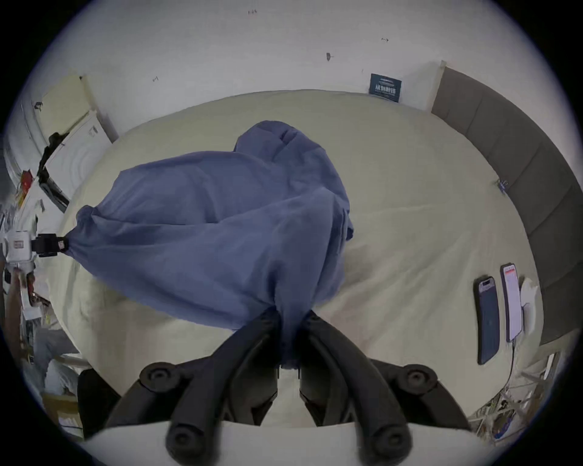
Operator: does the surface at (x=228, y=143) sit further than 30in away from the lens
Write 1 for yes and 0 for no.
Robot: 0
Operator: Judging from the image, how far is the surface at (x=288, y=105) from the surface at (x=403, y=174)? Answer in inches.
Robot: around 17.9in
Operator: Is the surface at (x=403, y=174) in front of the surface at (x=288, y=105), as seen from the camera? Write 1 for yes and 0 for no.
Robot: 1
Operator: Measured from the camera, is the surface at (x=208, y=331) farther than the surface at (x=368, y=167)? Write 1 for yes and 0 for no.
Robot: 0
